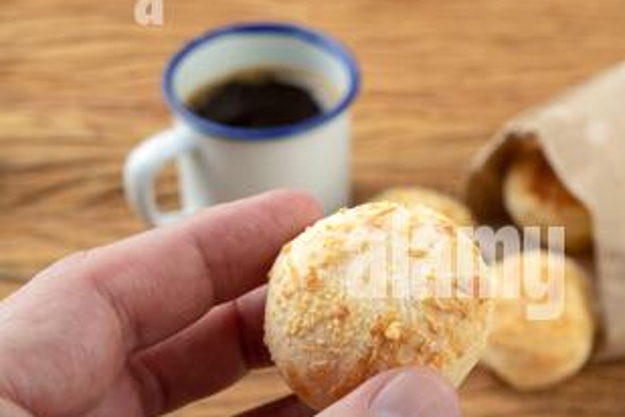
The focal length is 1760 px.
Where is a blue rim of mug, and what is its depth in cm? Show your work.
Position in the image: (274, 130)
Opposite edges: (164, 94), (359, 69)
Size in the image = √((359 - 164)² + (94 - 69)²) = 197 px
Actual size ≈ 7.3 cm
Distance from the camera = focal length · actual size / size in the image = 1760 · 7.3 / 197 = 65.2 cm
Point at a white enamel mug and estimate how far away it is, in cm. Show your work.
Position in the image: (245, 146)
Opposite edges: (124, 189), (359, 71)
Size in the image = √((359 - 124)² + (189 - 71)²) = 263 px
Actual size ≈ 9.8 cm
Distance from the camera = focal length · actual size / size in the image = 1760 · 9.8 / 263 = 65.6 cm
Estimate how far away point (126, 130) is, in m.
0.725
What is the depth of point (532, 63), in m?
0.766
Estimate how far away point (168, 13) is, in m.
0.786
